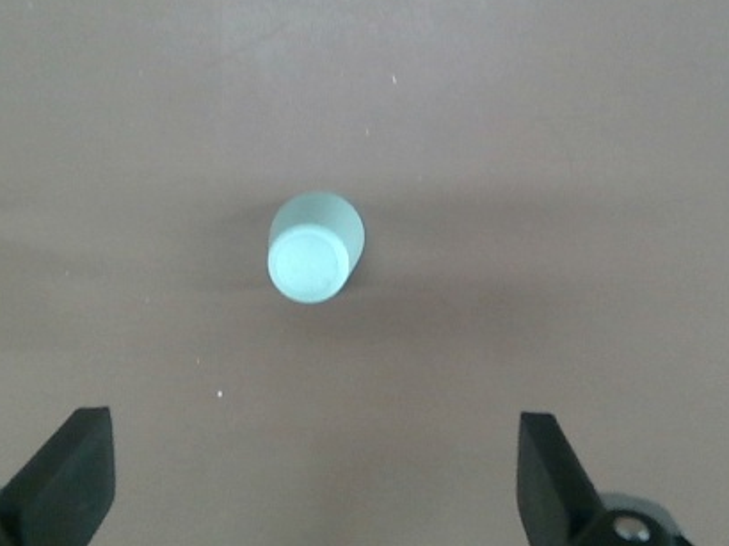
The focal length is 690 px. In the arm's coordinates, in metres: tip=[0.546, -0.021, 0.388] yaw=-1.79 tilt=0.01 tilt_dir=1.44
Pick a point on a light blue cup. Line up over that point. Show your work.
Light blue cup: at (319, 228)
Spot straight below the gripper: (356, 196)
Offset right in the image ≈ -0.024 m
Offset up in the image ≈ -0.009 m
Image right, in the arm's axes = (cos(yaw), sin(yaw)) = (cos(-1.79), sin(-1.79)) = (-0.217, -0.976)
Image up, in the arm's axes = (-sin(yaw), cos(yaw)) = (0.976, -0.217)
Move = offset right * image right + offset up * image up = -0.024 * (-0.217, -0.976) + (-0.009) * (0.976, -0.217) = (-0.004, 0.025) m
New position = tip + move = (0.546, -0.021) + (-0.004, 0.025) = (0.542, 0.004) m
Distance to move = sqrt((-0.004)^2 + 0.025^2) = 0.025 m
Lined up already (within 0.02 m)? 0.025 >= 0.02, so no
